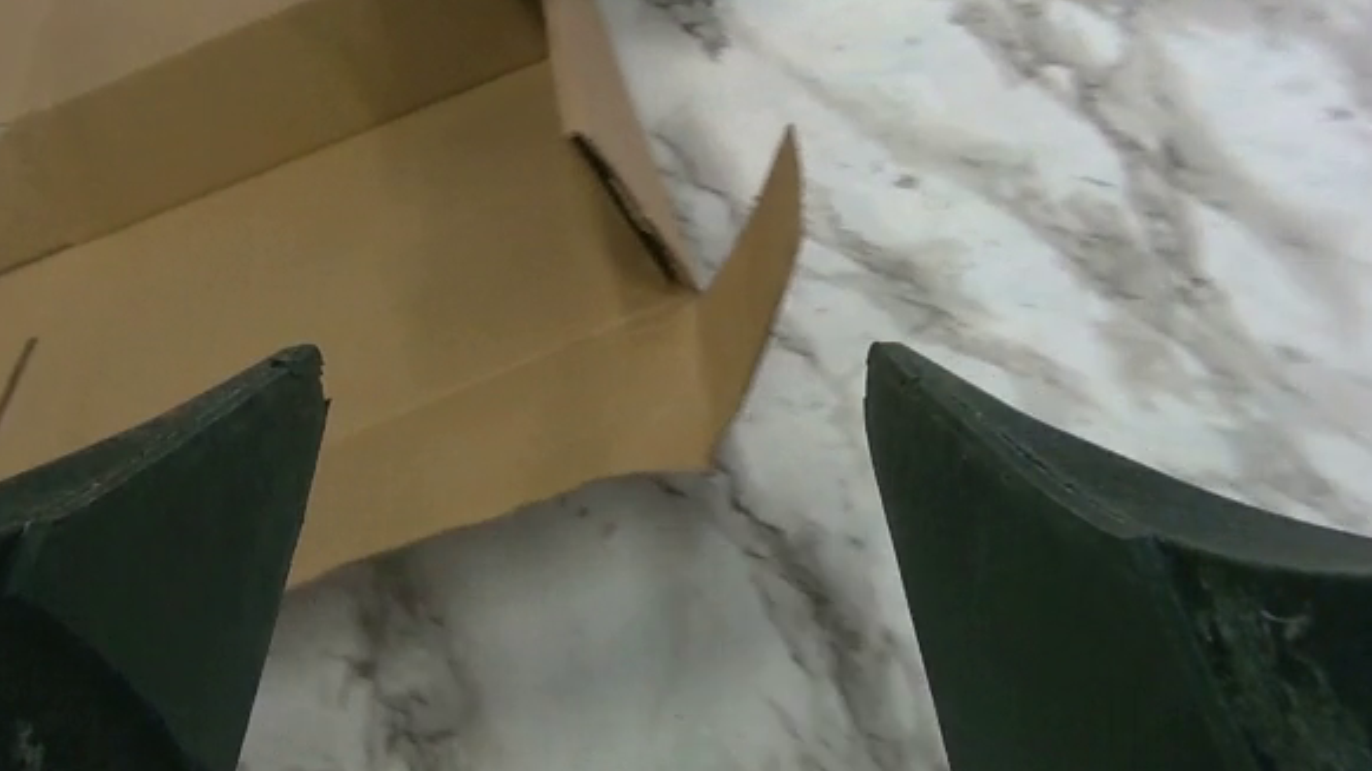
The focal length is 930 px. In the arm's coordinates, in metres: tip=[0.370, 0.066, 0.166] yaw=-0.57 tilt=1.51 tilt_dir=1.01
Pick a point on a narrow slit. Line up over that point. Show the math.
Narrow slit: pixel (29, 347)
Going straight down, the gripper lands at: (693, 624)
Error right in the picture: about -0.265 m
Error up in the picture: about 0.117 m
Picture right, in the arm's axes = (cos(yaw), sin(yaw)) = (cos(-0.57), sin(-0.57)) = (0.842, -0.540)
Picture up, in the arm's axes = (-sin(yaw), cos(yaw)) = (0.540, 0.842)
Move = error right * picture right + error up * picture up = -0.265 * (0.842, -0.540) + 0.117 * (0.540, 0.842) = (-0.160, 0.242) m
Goal = tip + move = (0.370, 0.066) + (-0.160, 0.242) = (0.210, 0.308) m
Length of the move = sqrt((-0.160)^2 + 0.242^2) = 0.290 m
Lined up to begin with (within 0.02 m)? 0.290 >= 0.02, so no
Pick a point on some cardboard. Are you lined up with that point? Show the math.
Cardboard: pixel (305, 123)
Going straight down, the gripper lands at: (693, 624)
Error right in the picture: about -0.156 m
Error up in the picture: about 0.209 m
Picture right, in the arm's axes = (cos(yaw), sin(yaw)) = (cos(-0.57), sin(-0.57)) = (0.842, -0.540)
Picture up, in the arm's axes = (-sin(yaw), cos(yaw)) = (0.540, 0.842)
Move = error right * picture right + error up * picture up = -0.156 * (0.842, -0.540) + 0.209 * (0.540, 0.842) = (-0.018, 0.260) m
Goal = tip + move = (0.370, 0.066) + (-0.018, 0.260) = (0.352, 0.326) m
Length of the move = sqrt((-0.018)^2 + 0.260^2) = 0.261 m
Lined up (within 0.02 m)? 0.261 >= 0.02, so no
